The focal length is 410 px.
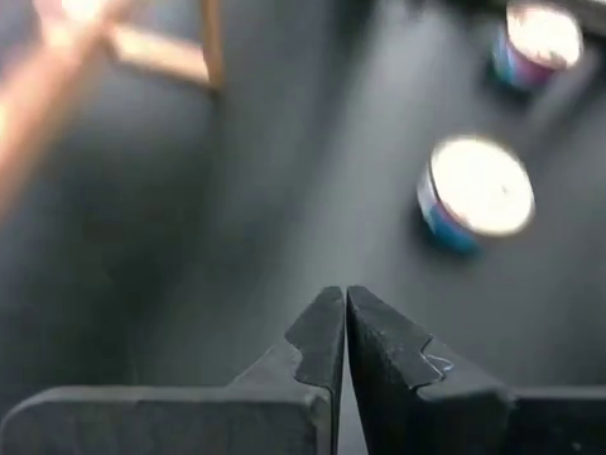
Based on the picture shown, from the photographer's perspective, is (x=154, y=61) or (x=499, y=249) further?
(x=154, y=61)

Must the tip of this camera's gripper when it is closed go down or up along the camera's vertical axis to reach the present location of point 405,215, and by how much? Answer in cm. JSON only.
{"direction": "up", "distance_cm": 3.1}

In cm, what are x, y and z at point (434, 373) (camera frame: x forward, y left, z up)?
(6.0, -2.0, -2.2)

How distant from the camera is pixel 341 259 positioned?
1.107 ft

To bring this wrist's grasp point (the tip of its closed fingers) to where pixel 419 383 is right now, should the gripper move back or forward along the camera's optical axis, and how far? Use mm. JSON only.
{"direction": "back", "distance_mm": 52}

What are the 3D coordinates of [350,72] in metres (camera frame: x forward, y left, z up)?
(0.440, -0.051, 0.166)

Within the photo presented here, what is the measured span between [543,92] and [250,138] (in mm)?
335

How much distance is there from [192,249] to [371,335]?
0.272 metres

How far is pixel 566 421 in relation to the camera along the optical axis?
0.034 meters

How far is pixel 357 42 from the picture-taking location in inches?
18.22

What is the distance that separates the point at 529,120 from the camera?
17.05 inches

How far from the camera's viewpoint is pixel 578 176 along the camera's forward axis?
0.404 metres

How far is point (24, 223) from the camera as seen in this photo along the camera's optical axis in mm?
326

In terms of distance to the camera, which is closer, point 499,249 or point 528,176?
point 499,249

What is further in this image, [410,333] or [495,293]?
[495,293]

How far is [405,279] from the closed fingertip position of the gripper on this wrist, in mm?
238

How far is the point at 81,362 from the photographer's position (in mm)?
283

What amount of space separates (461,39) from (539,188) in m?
0.210

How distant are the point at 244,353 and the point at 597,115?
45.5cm

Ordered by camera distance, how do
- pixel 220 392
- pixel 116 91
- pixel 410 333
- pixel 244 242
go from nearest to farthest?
pixel 220 392 → pixel 410 333 → pixel 244 242 → pixel 116 91

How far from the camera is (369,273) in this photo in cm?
33.4

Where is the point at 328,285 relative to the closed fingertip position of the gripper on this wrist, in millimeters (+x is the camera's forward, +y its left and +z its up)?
(217, -9, -26)

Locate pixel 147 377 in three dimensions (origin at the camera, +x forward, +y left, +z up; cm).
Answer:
(28.3, 10.8, -10.4)

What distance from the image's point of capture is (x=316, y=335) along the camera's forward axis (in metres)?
0.074

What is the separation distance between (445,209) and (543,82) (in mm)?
235

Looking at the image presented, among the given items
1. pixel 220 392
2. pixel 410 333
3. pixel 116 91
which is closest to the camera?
pixel 220 392

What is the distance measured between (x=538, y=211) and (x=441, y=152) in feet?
0.391
